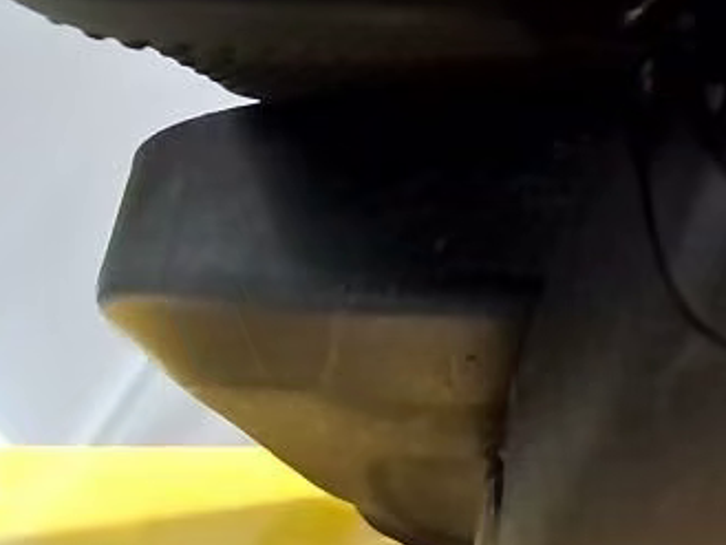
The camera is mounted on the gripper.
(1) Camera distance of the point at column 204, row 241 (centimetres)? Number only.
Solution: 8.2
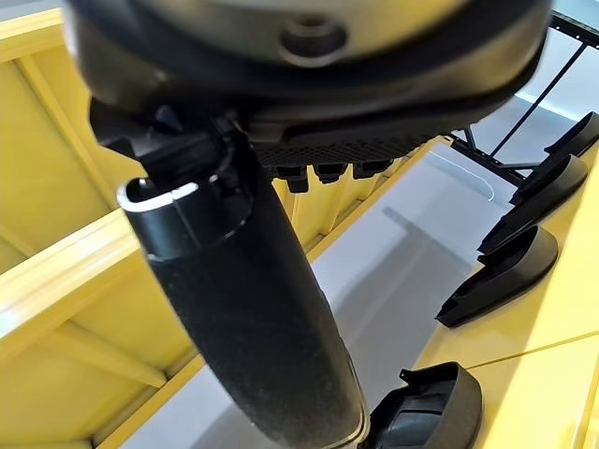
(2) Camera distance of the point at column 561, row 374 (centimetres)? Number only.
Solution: 24.2
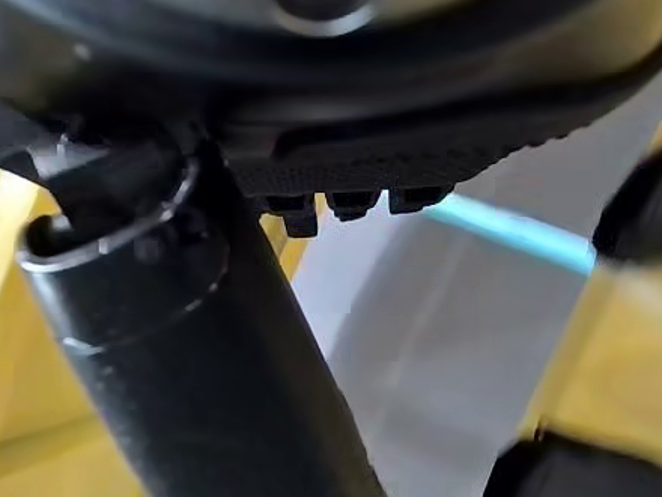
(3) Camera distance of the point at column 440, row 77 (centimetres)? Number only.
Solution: 5.3
